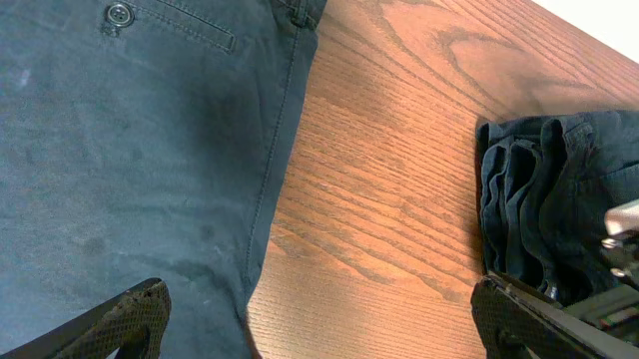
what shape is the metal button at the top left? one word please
round
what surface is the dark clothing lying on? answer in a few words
a brown wooden surface
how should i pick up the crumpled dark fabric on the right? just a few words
pinch a raised fold and lift
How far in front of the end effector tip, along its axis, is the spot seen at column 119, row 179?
Approximately 10.4 centimeters
